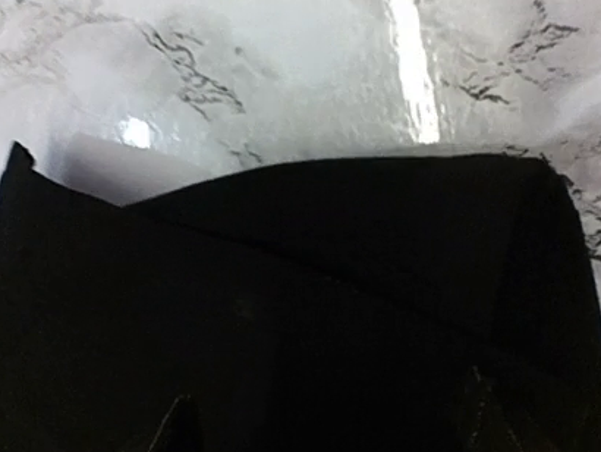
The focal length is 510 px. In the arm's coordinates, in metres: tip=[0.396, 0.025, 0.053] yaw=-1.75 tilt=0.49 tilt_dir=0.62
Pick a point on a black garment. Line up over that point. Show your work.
Black garment: at (320, 307)
Where the gripper would land: (355, 363)
Offset right in the picture ≈ -0.010 m
Offset up in the picture ≈ 0.014 m
Picture right, in the arm's axes = (cos(yaw), sin(yaw)) = (cos(-1.75), sin(-1.75)) = (-0.178, -0.984)
Picture up, in the arm's axes = (-sin(yaw), cos(yaw)) = (0.984, -0.178)
Move = offset right * picture right + offset up * picture up = -0.010 * (-0.178, -0.984) + 0.014 * (0.984, -0.178) = (0.016, 0.007) m
Target = tip + move = (0.396, 0.025) + (0.016, 0.007) = (0.412, 0.032) m
Length of the move = sqrt(0.016^2 + 0.007^2) = 0.017 m
Lined up to begin with (within 0.02 m)? 0.017 < 0.02, so yes
